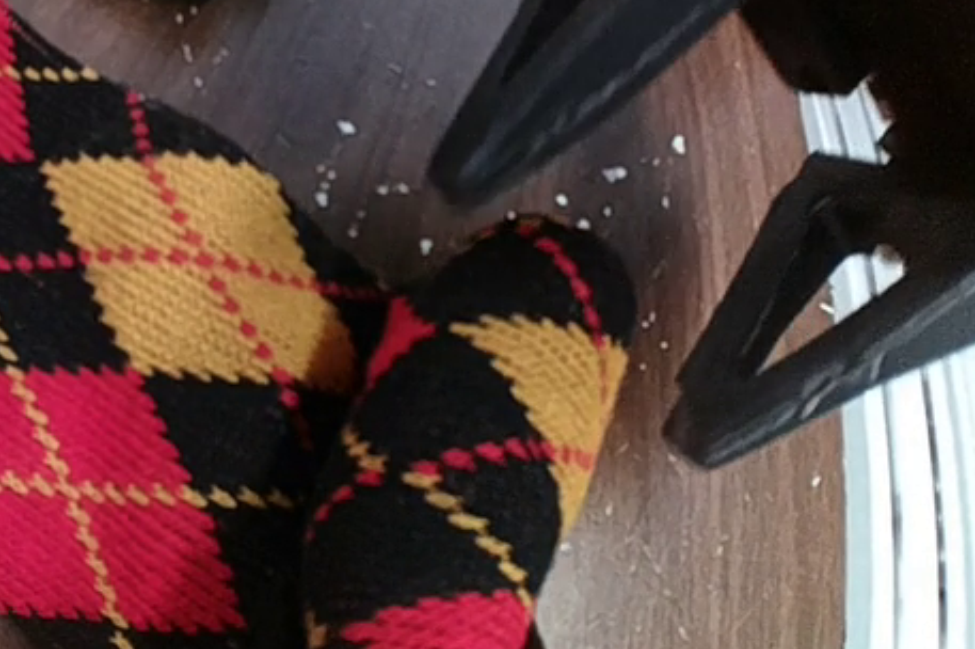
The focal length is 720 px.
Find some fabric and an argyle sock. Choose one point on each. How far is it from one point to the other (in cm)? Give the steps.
Fabric: at (33, 317), depth ≈ 8.8 cm
Argyle sock: at (451, 487), depth ≈ 7.1 cm
Offset in the image plane ≈ 5.8 cm
Depth offset = 8.8 - 7.1 = 1.7 cm
Distance = √(offset in the image plane² + depth offset²) = √(5.8² + 1.7²) = 6.0 cm
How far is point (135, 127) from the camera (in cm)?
10.4
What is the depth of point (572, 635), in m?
0.113
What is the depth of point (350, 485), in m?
0.074
